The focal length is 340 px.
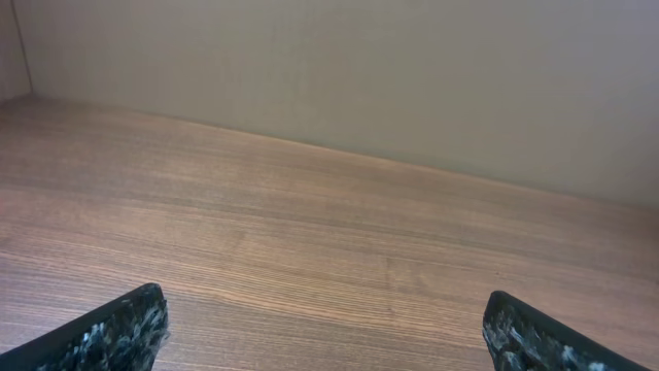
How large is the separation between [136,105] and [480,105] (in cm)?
62.4

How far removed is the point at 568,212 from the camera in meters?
0.581

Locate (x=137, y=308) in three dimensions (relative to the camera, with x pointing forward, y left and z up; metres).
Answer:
(0.081, 0.047, -0.030)

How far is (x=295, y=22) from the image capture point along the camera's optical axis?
533 mm

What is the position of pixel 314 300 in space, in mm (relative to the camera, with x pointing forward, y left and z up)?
(315, 15, -108)

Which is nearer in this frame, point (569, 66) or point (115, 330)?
point (115, 330)

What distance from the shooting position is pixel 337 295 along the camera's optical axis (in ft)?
1.068

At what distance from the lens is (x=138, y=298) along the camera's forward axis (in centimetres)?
8.2

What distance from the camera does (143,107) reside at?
615mm

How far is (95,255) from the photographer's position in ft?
1.017

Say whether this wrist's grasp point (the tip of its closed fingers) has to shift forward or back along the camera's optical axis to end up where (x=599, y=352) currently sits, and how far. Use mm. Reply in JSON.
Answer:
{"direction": "back", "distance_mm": 34}

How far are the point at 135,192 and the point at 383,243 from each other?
1.016 feet

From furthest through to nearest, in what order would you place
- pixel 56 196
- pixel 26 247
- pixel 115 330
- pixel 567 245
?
pixel 567 245, pixel 56 196, pixel 26 247, pixel 115 330

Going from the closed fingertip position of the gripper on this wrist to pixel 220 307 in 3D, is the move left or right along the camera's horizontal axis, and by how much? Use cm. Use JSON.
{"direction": "left", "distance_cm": 9.4}

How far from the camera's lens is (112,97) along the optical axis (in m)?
0.608

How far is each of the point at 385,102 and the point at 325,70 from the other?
11.9cm

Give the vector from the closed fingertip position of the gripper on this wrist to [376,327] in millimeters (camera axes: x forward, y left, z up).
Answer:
(207, -43, -94)

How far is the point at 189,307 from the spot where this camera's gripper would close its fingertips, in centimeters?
23.2

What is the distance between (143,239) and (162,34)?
382 millimetres

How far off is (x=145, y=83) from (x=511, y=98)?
2.121 feet

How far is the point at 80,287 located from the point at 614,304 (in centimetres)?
56.0

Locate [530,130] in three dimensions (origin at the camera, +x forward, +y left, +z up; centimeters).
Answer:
(60.6, -36.6, 10.2)

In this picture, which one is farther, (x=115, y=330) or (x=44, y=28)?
(x=44, y=28)

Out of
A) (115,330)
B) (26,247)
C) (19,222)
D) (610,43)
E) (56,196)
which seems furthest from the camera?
(610,43)

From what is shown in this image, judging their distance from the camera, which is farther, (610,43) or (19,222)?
(610,43)

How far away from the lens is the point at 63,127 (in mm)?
513

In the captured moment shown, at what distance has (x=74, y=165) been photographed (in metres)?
0.429
